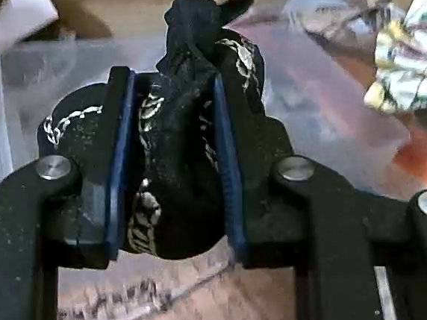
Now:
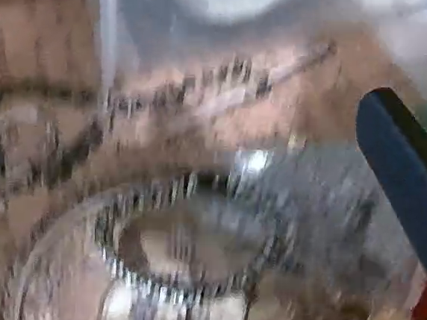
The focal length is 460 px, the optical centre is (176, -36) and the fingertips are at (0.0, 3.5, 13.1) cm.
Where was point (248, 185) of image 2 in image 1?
out of view
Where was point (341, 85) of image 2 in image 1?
[237, 297]
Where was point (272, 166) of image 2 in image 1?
out of view
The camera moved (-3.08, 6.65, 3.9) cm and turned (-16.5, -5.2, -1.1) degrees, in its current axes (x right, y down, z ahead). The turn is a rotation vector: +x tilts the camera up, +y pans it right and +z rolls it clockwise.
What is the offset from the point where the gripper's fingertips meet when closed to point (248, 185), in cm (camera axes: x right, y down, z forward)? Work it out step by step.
Match in image 1: out of view, so can't triangulate
Estimated depth: about 15.5 cm
Right of the camera: about 2.7 cm
Down from the camera: about 8.2 cm
From the fingertips = (right, down, depth) - fingertips = (2.7, 8.2, 15.5) - (0.0, 3.5, 13.1) = (2.7, 4.7, 2.4) cm
Between the fingers? no
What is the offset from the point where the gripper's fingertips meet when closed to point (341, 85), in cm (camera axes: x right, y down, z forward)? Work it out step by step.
Match in image 1: (237, 297)
Lens distortion: large, but it has little effect on this depth
Without the rotation = (237, 297) rotated by (16.5, 5.2, 1.1) degrees = (264, 130)
Disparity in x = 264 - 341 = -77 px
Pixels from centre = 264 - 176 = 88 px
Depth = (focal length * move right - pixels from centre * move ahead) / disparity = (460 * (-3.08) - 88 * 3.9) / (-77) = (-1416.8 - 343.2) / (-77) = -1760 / (-77) = 22.9 cm
Right of the camera: about 8.9 cm
Down from the camera: about 6.5 cm
From the fingertips = (right, down, depth) - fingertips = (8.9, 6.5, 22.9) - (0.0, 3.5, 13.1) = (8.9, 3.0, 9.8) cm
Between the fingers? no
